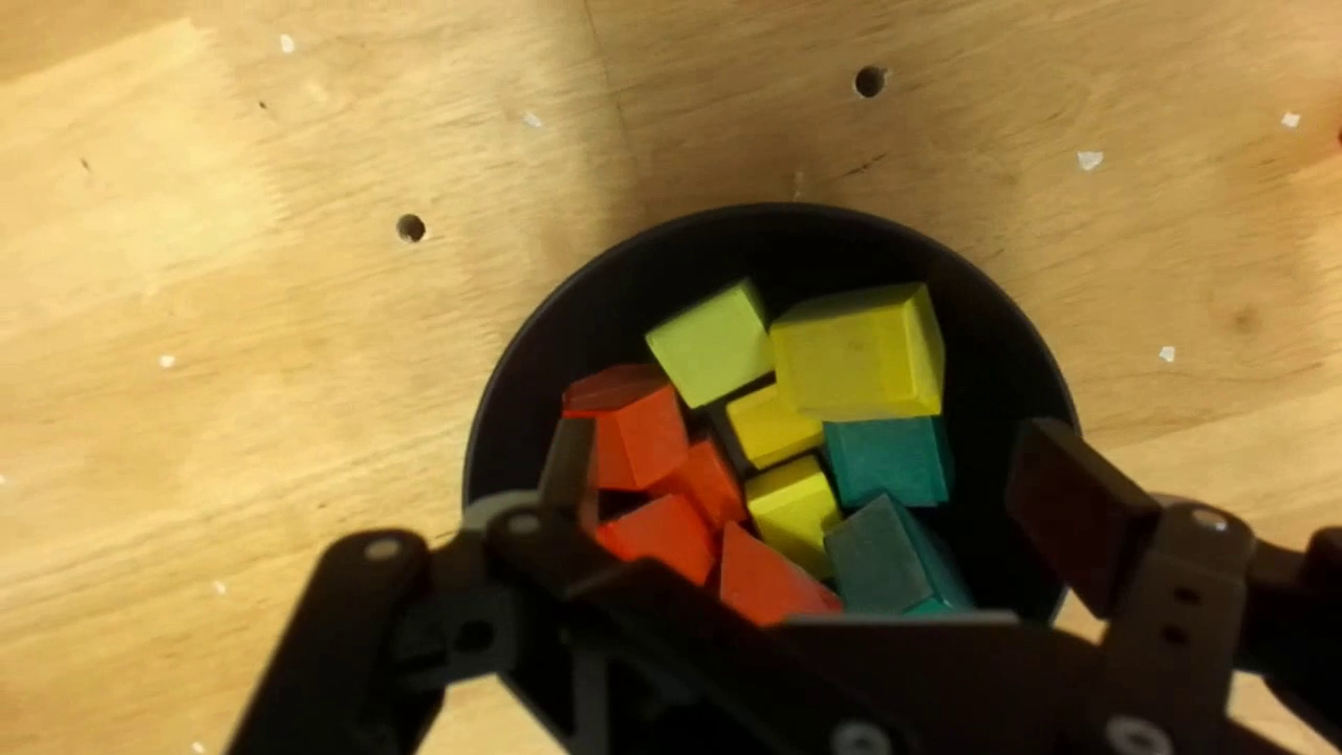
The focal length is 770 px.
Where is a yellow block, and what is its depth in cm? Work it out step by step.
Location: (789, 496)
Endpoints: (775, 468), (826, 577)
Size in pixels = √((826 - 775)² + (577 - 468)²) = 120 px
Real size ≈ 3.9 cm
Depth = focal length × real size / size in pixels = 770 × 3.9 / 120 = 25.0 cm
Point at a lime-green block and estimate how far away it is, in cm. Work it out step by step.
Location: (710, 347)
Endpoints: (665, 371), (764, 322)
Size in pixels = √((764 - 665)² + (371 - 322)²) = 110 px
Real size ≈ 3.3 cm
Depth = focal length × real size / size in pixels = 770 × 3.3 / 110 = 23.1 cm
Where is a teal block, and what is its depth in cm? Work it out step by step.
Location: (887, 452)
Endpoints: (832, 467), (951, 459)
Size in pixels = √((951 - 832)² + (467 - 459)²) = 119 px
Real size ≈ 3.6 cm
Depth = focal length × real size / size in pixels = 770 × 3.6 / 119 = 23.3 cm
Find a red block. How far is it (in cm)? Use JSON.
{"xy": [664, 533], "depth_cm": 24.0}
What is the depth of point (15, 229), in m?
0.265
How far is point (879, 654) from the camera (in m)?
0.089
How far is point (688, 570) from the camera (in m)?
0.242
